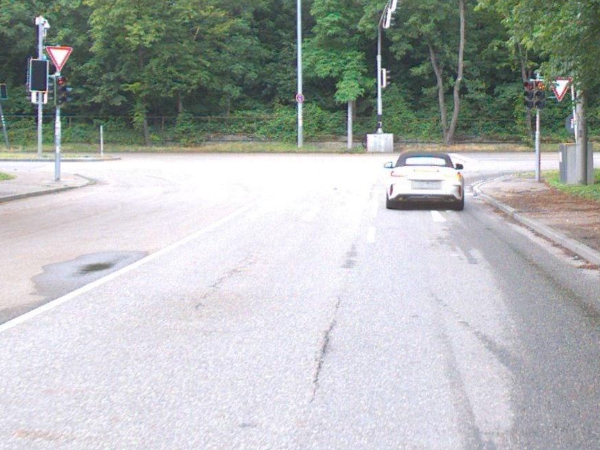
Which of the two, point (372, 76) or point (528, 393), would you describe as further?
point (372, 76)

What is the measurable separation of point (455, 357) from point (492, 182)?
95.9 feet

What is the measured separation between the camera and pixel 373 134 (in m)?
60.5

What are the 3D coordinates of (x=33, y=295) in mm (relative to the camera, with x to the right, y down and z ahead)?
(-2703, 674, 12044)

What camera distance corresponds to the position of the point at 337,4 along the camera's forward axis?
2400 inches

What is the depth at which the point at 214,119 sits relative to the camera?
2544 inches

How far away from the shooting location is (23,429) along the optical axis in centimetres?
643

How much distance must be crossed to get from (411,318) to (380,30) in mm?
51067

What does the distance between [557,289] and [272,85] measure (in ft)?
175

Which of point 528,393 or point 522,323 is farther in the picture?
point 522,323

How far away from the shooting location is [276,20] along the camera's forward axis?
67122mm

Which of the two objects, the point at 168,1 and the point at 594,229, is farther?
the point at 168,1

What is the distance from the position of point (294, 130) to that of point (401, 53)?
7.27 meters

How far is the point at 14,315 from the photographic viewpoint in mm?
10547

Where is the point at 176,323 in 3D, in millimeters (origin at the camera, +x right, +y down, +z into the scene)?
(-1066, 811, 10085)

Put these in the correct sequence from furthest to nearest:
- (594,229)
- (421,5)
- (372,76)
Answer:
(372,76), (421,5), (594,229)

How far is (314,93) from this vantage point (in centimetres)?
6419

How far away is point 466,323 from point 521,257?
224 inches

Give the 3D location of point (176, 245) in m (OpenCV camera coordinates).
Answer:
(-1.90, 0.29, 17.93)

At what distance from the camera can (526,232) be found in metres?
20.0

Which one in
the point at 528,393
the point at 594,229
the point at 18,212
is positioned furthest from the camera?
the point at 18,212

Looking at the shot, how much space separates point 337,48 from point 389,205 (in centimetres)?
3679

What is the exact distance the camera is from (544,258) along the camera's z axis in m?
15.5
